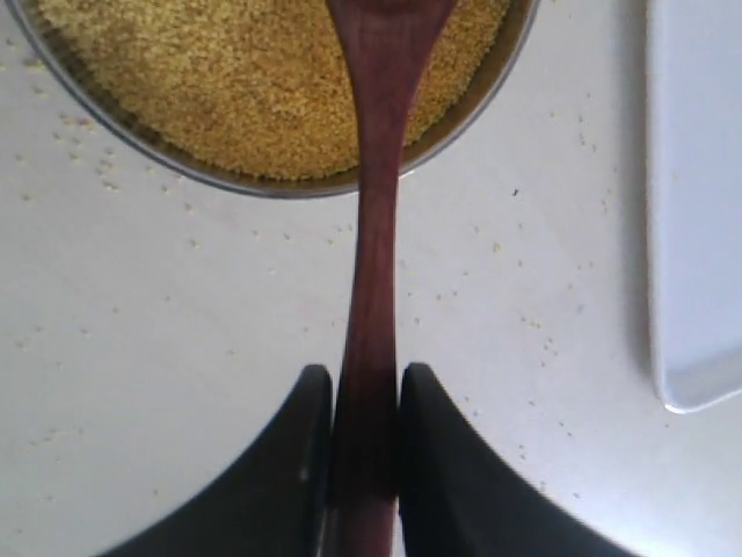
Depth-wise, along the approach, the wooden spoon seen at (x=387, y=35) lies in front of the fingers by 0.5 inches.
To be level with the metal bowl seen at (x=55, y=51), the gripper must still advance 1.6 inches.
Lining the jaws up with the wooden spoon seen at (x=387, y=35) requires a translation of 0.2 inches right and 2.9 inches up.
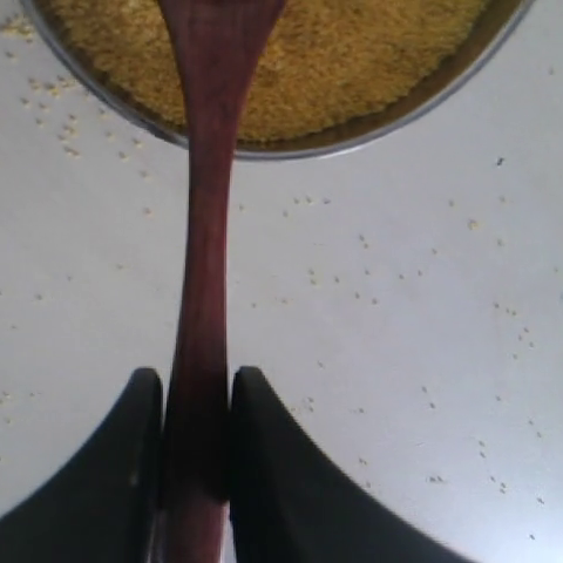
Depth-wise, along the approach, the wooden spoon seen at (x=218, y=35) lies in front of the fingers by 0.4 inches.
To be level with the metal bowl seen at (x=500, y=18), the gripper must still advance 2.3 inches.
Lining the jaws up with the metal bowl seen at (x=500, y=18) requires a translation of 3.1 inches right and 3.0 inches up.
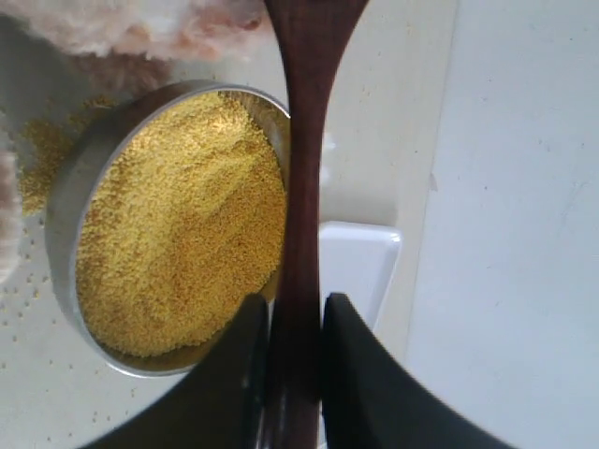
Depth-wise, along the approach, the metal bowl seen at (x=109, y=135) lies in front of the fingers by 2.7 inches.
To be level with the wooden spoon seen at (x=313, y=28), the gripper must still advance 0.4 inches.
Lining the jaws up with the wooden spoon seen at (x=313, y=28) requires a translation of 0.2 inches right and 2.9 inches up.
